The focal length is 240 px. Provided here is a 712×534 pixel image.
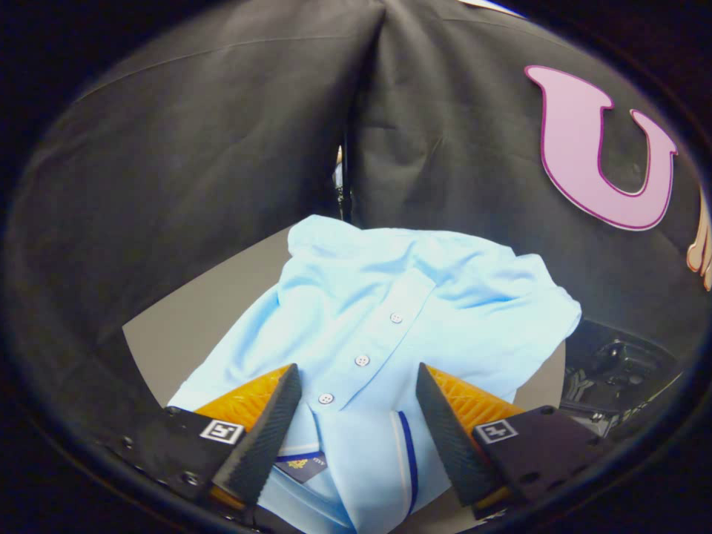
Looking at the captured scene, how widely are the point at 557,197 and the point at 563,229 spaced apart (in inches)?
2.40

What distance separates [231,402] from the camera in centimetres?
8.6

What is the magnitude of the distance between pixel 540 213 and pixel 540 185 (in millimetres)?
51

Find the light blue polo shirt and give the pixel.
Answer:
(396,311)

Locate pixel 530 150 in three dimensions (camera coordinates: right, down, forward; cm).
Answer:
(24.8, -19.8, 24.3)

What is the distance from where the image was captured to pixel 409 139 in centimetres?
33.3

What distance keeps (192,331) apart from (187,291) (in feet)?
0.233

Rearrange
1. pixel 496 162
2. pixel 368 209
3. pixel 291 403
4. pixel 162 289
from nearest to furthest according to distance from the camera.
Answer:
pixel 291 403 < pixel 162 289 < pixel 496 162 < pixel 368 209

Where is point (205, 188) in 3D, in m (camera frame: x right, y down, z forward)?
(-0.176, -0.107, 0.233)

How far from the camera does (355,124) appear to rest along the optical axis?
1.071 ft

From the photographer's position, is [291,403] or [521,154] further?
[521,154]

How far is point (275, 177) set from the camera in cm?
28.5

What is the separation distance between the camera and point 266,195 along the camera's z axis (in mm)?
290

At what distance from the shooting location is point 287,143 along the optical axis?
0.878 feet

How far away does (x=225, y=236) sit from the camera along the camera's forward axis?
282 mm

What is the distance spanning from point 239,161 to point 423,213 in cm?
31.7

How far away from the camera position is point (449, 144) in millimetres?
313

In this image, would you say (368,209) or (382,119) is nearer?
(382,119)

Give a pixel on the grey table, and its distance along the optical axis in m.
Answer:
(196,327), 0.195 m
